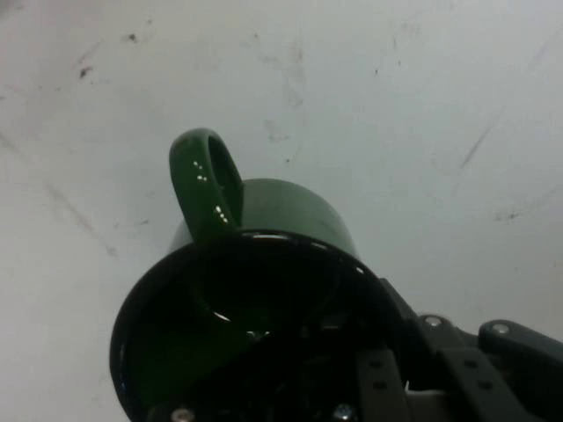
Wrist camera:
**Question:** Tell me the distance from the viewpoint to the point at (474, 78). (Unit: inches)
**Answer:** It's roughly 10.2 in from the lens.

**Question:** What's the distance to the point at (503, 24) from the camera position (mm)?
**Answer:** It's roughly 253 mm from the lens.

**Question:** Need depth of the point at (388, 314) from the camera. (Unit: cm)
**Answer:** Close to 14.3 cm.

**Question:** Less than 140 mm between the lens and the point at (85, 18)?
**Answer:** nope

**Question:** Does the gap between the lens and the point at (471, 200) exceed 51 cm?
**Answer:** nope

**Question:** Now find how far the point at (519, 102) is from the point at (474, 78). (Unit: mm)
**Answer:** About 24 mm apart.

